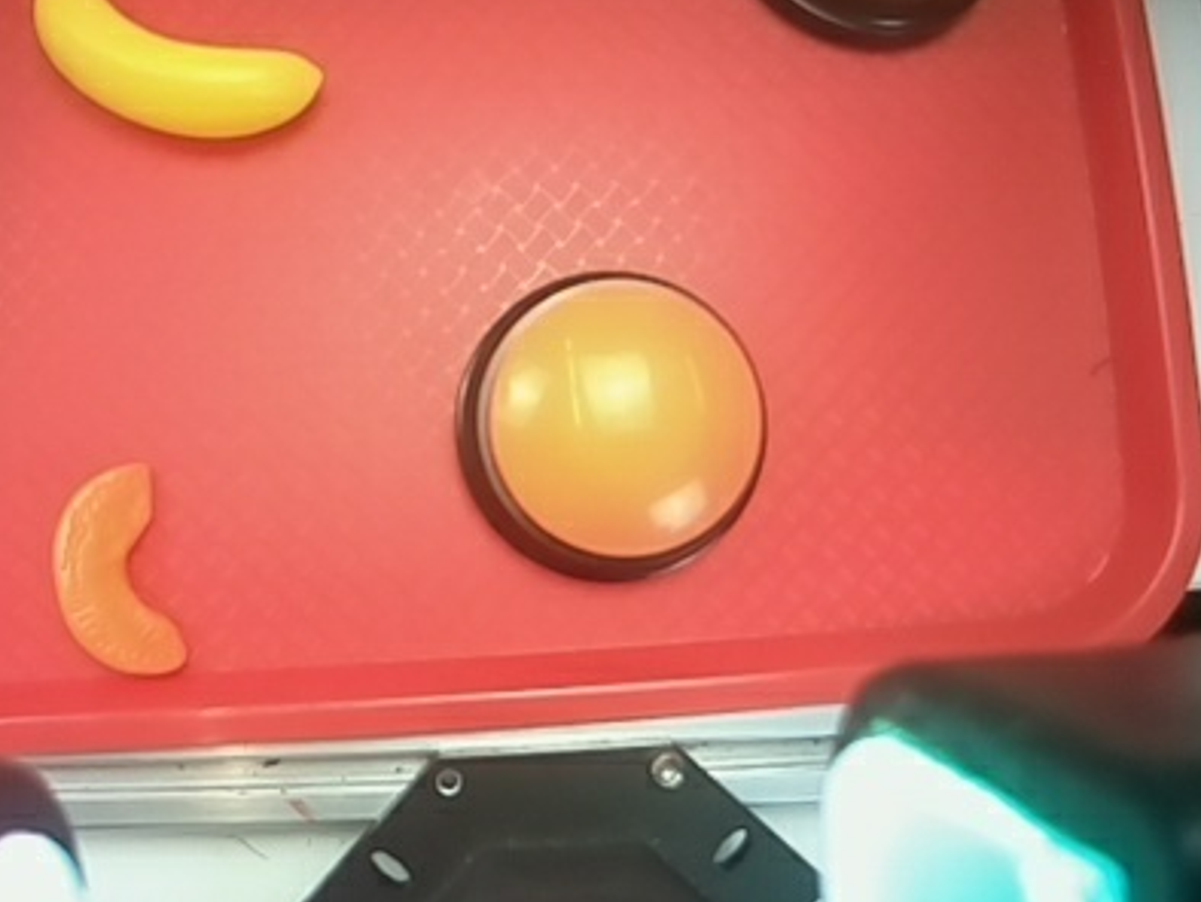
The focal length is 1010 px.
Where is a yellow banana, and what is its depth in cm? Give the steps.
Position in the image: (190, 89)
Opposite edges: (35, 6), (287, 121)
Apparent span = sqrt((287 - 35)^2 + (121 - 6)^2) = 277 px
Actual span: about 8.4 cm
Depth = focal length * actual span / apparent span = 1010 * 8.4 / 277 = 30.6 cm
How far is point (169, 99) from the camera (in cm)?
28.7
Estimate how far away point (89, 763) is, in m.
0.29
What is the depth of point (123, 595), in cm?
28.2
